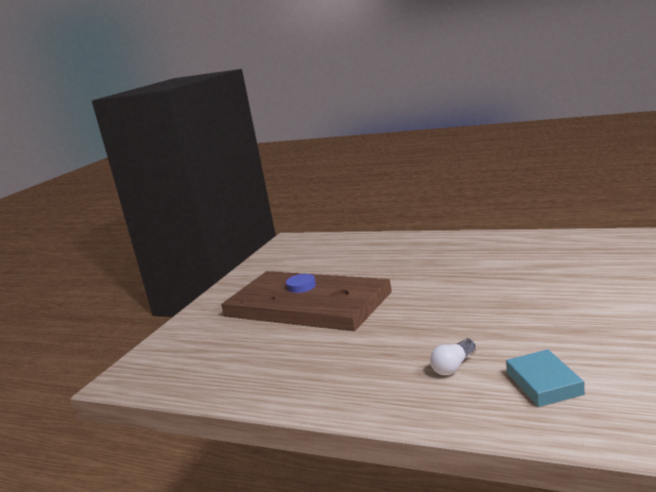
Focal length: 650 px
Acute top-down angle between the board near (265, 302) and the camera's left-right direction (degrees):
29°
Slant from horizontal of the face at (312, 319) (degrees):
90°
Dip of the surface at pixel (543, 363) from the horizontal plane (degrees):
0°
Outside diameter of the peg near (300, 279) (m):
0.037 m
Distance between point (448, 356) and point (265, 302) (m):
0.277 m
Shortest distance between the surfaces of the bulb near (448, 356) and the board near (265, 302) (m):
0.127 m
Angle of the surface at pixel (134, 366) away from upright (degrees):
90°
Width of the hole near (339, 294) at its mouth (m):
0.025 m
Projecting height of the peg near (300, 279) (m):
0.010 m
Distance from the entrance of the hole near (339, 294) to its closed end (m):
0.006 m
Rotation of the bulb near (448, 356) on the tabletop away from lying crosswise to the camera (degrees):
35°
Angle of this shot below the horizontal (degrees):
20°
